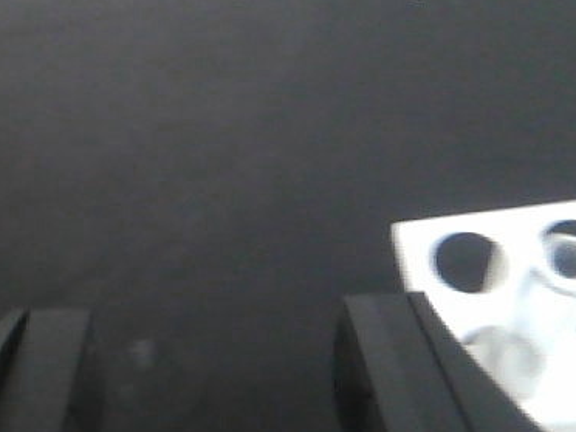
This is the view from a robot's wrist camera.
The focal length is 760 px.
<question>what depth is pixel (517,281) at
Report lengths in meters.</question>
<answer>About 0.244 meters.</answer>
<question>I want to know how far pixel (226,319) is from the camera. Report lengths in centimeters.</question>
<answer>I'd say 34.6 centimeters.</answer>
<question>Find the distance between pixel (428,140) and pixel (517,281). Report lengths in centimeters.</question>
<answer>About 17.4 centimeters apart.</answer>
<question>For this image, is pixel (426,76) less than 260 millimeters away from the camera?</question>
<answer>No</answer>
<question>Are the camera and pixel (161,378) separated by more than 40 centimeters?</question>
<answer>No</answer>
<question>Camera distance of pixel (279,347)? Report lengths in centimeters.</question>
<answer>The depth is 33.6 centimeters.</answer>
